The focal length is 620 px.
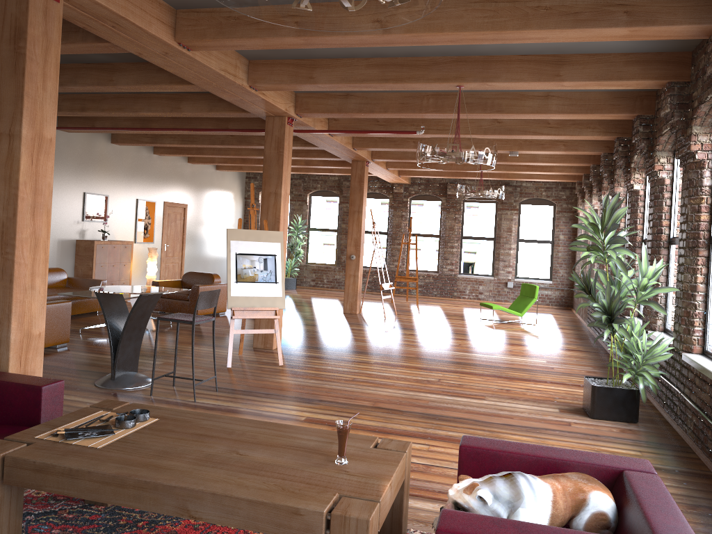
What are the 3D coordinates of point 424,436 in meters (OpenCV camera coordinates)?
(0.54, 1.57, 4.88)

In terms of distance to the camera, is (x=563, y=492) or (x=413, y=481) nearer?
(x=563, y=492)

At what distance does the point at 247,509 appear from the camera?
2300mm

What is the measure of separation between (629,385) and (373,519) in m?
4.40

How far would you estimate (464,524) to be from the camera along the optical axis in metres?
2.08

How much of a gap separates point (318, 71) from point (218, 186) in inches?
422

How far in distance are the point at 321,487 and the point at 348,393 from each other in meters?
3.70

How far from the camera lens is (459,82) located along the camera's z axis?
6.08 metres

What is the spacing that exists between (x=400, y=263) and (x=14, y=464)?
14747 millimetres

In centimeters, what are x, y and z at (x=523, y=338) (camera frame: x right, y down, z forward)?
(282, 169, 1034)

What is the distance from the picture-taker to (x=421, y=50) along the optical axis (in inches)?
235

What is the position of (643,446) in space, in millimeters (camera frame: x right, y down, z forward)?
(2302, 1667, 4931)

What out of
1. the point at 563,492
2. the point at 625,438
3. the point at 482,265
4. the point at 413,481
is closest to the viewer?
the point at 563,492

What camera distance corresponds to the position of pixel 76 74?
720 centimetres

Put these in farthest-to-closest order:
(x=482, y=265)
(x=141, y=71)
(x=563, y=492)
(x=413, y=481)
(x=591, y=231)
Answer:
(x=482, y=265), (x=141, y=71), (x=591, y=231), (x=413, y=481), (x=563, y=492)

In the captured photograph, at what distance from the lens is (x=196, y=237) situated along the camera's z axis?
15.6 m

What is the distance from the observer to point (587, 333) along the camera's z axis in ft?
37.6

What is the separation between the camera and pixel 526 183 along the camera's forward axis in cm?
1621

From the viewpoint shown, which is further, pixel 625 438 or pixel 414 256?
pixel 414 256

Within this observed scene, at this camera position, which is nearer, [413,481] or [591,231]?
[413,481]

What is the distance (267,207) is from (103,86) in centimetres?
244

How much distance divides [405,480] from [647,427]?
3523mm

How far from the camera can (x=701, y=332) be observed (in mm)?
5399
